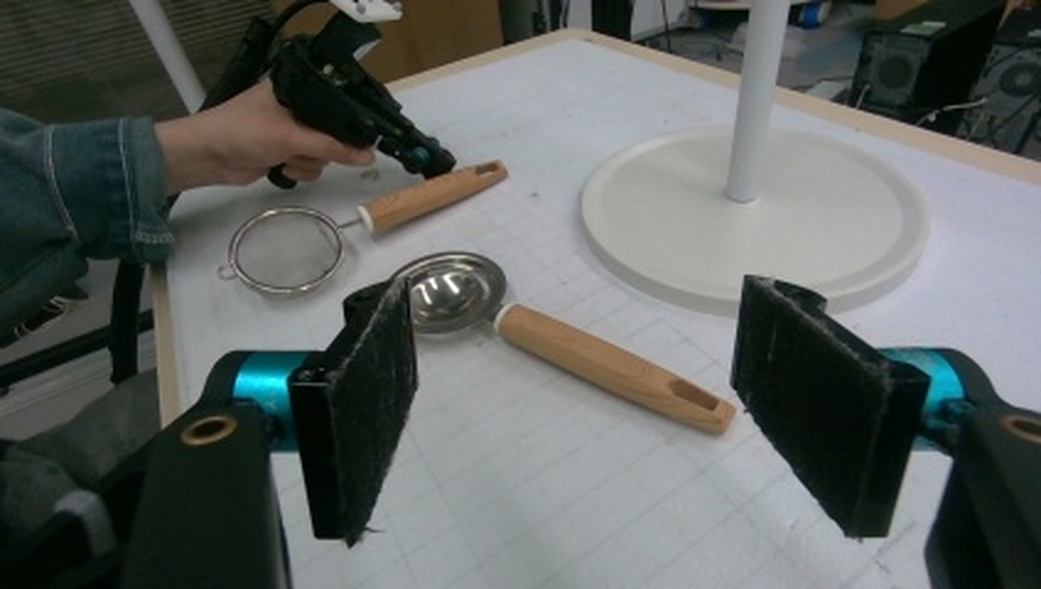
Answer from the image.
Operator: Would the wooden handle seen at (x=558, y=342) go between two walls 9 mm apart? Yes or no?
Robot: No.
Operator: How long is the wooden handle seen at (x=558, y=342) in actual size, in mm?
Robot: 118
